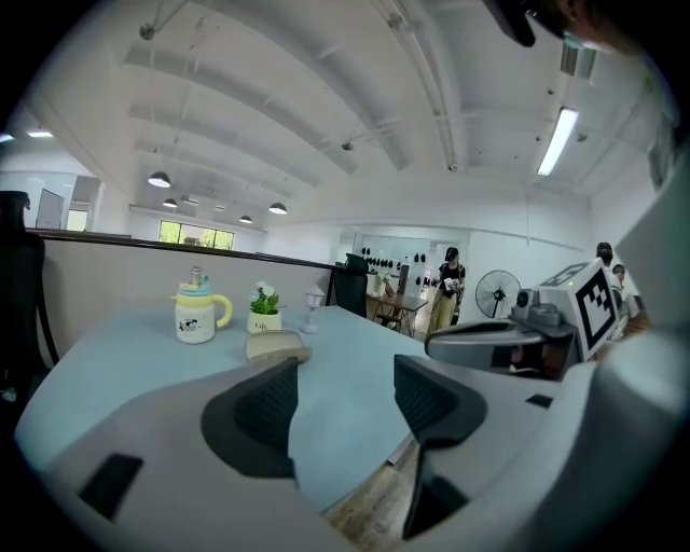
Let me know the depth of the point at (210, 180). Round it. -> 398 cm
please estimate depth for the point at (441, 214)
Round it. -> 285 cm
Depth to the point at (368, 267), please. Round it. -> 150 cm
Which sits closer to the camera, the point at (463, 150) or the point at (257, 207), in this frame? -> the point at (463, 150)
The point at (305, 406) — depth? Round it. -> 27 cm
